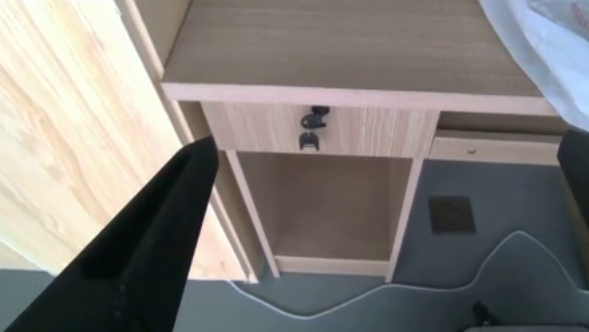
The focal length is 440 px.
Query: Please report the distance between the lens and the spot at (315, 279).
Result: 1.031 meters
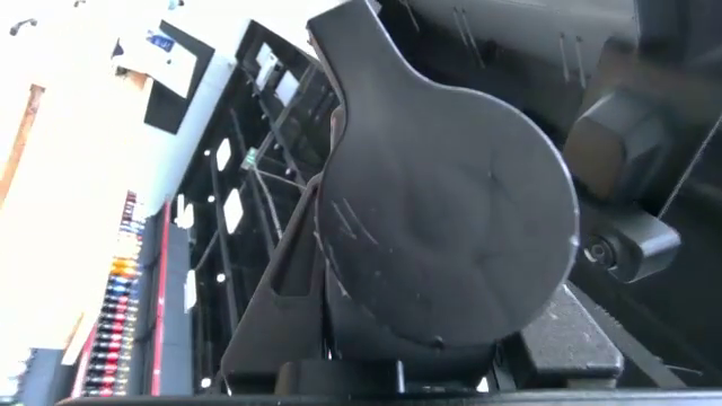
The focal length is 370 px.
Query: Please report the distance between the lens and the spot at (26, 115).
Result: 0.532 meters
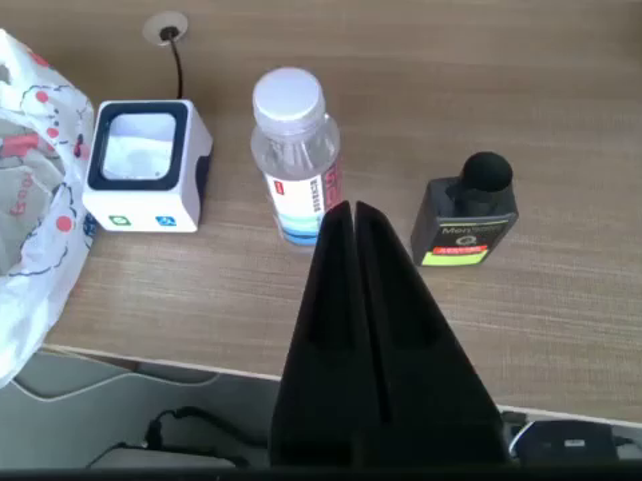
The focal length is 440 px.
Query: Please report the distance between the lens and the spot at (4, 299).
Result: 0.351 meters
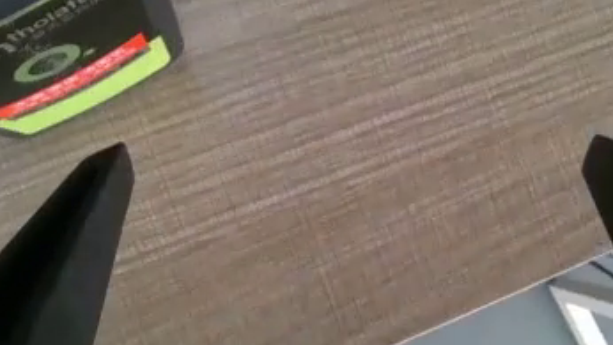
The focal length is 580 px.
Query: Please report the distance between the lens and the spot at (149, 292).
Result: 0.193 meters
